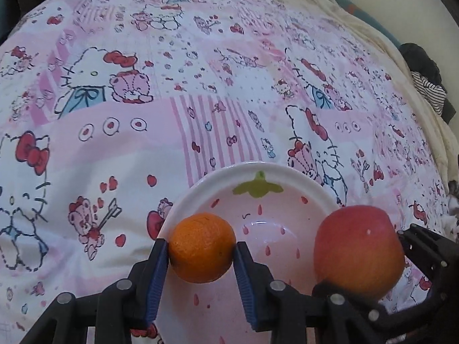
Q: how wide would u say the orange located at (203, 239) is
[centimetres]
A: I'd estimate 3.7 centimetres.
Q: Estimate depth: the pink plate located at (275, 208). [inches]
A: It's 7.4 inches away.
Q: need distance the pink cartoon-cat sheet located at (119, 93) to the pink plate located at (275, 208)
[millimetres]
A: Around 190 millimetres.
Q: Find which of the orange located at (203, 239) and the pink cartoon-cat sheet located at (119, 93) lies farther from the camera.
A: The pink cartoon-cat sheet is more distant.
